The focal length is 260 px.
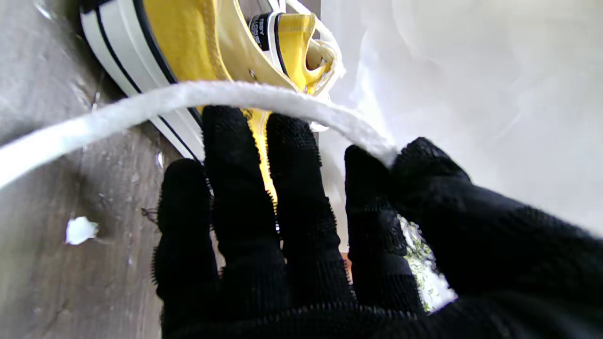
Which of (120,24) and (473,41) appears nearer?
(120,24)

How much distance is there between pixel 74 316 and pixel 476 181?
56.0 centimetres

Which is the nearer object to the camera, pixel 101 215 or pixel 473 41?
pixel 101 215

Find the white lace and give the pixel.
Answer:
(197,96)

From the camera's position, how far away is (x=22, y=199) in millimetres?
78

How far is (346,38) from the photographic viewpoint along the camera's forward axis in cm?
60.0

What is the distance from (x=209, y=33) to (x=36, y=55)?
0.196 feet

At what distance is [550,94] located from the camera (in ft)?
1.485

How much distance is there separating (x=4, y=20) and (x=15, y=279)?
0.079m

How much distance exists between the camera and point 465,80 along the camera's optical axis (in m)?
0.498

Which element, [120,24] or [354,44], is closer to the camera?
[120,24]

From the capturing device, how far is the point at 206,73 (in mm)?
119

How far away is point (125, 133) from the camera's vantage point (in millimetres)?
113

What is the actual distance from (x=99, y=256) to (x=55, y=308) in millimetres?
20

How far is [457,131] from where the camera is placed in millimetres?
491

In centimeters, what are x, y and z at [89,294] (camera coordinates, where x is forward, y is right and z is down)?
(9.4, -7.8, 4.5)

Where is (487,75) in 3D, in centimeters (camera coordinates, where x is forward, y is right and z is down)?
(48.7, 36.0, -18.9)

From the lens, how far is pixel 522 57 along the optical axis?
18.60 inches
